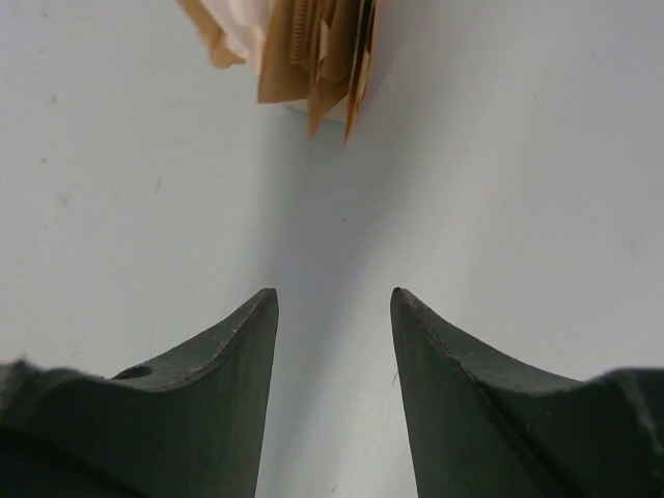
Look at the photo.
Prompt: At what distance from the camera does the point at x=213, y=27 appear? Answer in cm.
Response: 17.8 cm.

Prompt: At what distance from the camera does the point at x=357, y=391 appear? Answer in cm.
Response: 32.4 cm.

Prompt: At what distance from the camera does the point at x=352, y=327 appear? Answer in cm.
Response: 31.8 cm.

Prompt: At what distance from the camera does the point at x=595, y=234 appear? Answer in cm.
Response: 29.0 cm.

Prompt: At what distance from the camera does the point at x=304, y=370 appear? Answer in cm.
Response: 32.7 cm.

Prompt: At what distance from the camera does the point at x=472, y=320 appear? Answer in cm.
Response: 30.7 cm.

